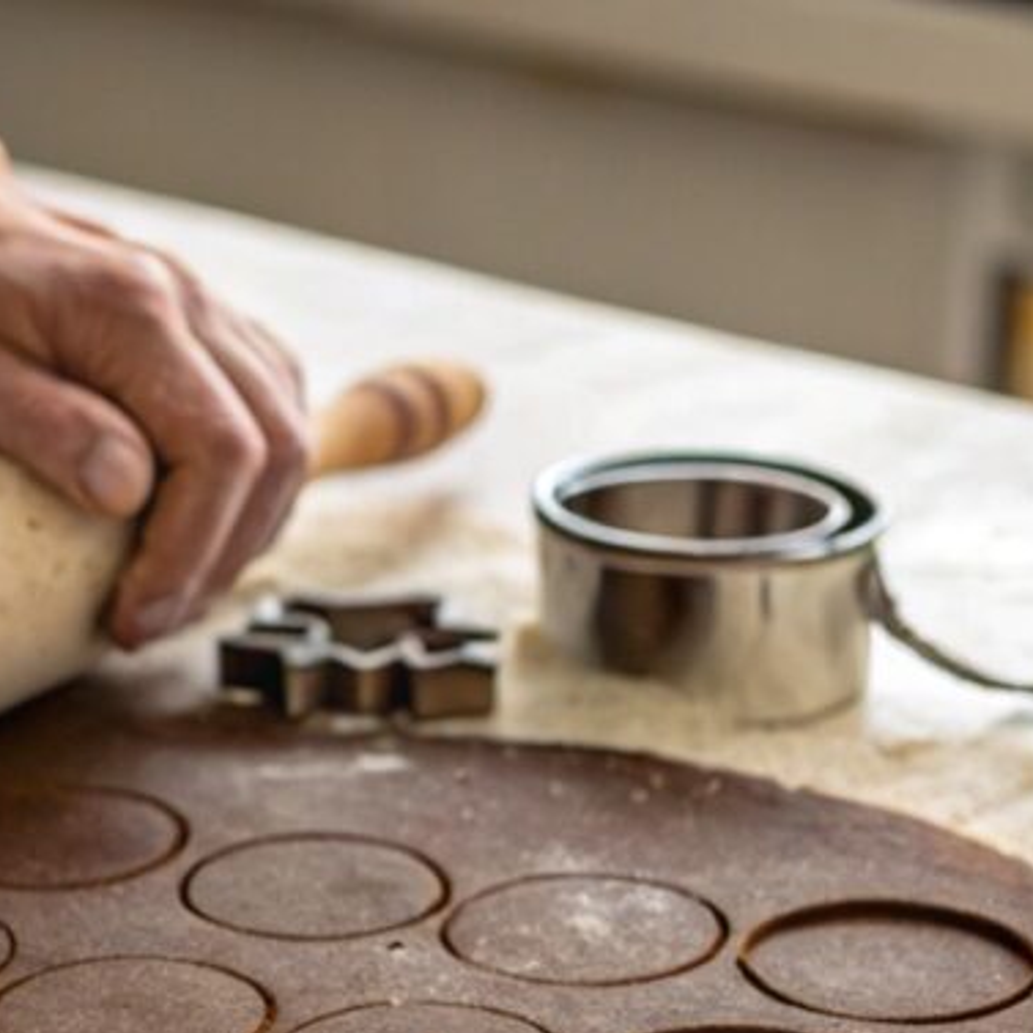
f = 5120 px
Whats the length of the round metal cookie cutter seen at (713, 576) 81 millimetres
